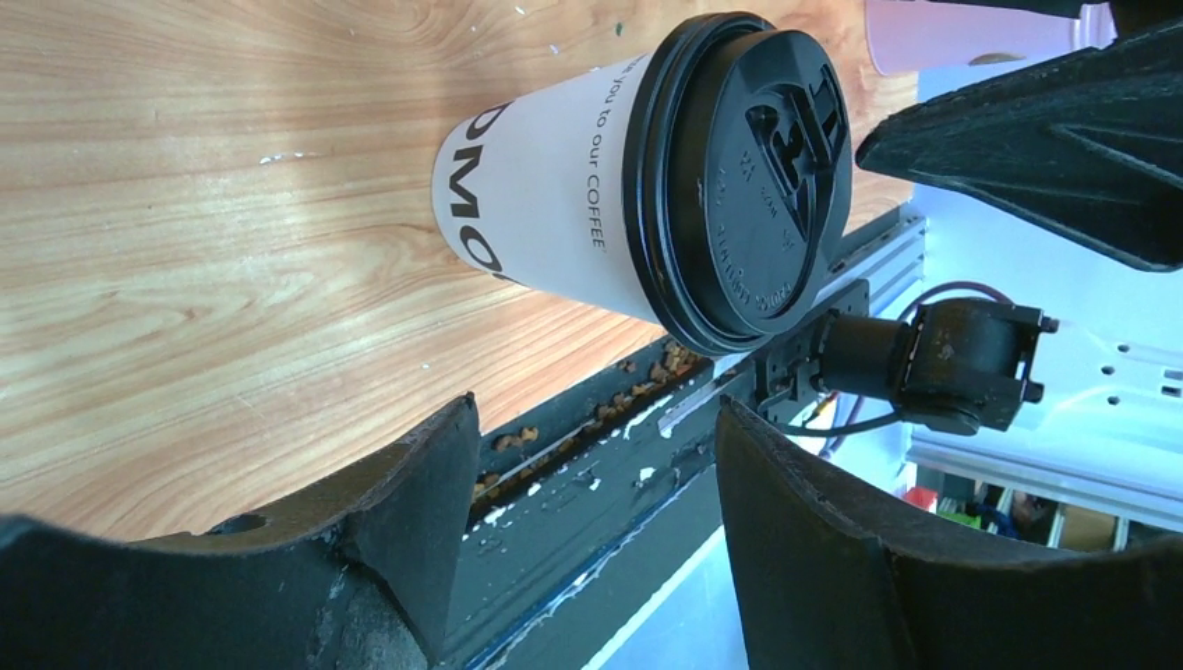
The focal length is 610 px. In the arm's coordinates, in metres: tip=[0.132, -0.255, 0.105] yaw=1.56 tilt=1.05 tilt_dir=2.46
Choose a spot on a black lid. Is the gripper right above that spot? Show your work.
Black lid: pixel (737, 150)
Where the gripper would land: (391, 359)
Gap right in the image ≈ 0.024 m
Gap up in the image ≈ 0.063 m
Image right, in the arm's axes = (cos(yaw), sin(yaw)) = (cos(1.56), sin(1.56)) = (0.011, 1.000)
Image up, in the arm's axes = (-sin(yaw), cos(yaw)) = (-1.000, 0.011)
Move = gap right × image right + gap up × image up = 0.024 × (0.011, 1.000) + 0.063 × (-1.000, 0.011) = (-0.063, 0.025) m
New position = tip + move = (0.132, -0.255) + (-0.063, 0.025) = (0.069, -0.230) m
Distance to move = √((-0.063)² + 0.025²) = 0.068 m
Lined up (within 0.02 m)? 0.068 ≥ 0.02, so no
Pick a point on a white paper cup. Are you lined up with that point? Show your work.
White paper cup: pixel (585, 203)
Where the gripper would land: (391, 359)
Gap right in the image ≈ 0.008 m
Gap up in the image ≈ 0.051 m
Image right, in the arm's axes = (cos(yaw), sin(yaw)) = (cos(1.56), sin(1.56)) = (0.011, 1.000)
Image up, in the arm's axes = (-sin(yaw), cos(yaw)) = (-1.000, 0.011)
Move = gap right × image right + gap up × image up = 0.008 × (0.011, 1.000) + 0.051 × (-1.000, 0.011) = (-0.051, 0.009) m
New position = tip + move = (0.132, -0.255) + (-0.051, 0.009) = (0.081, -0.246) m
Distance to move = √((-0.051)² + 0.009²) = 0.052 m
Lined up (within 0.02 m)? 0.052 ≥ 0.02, so no
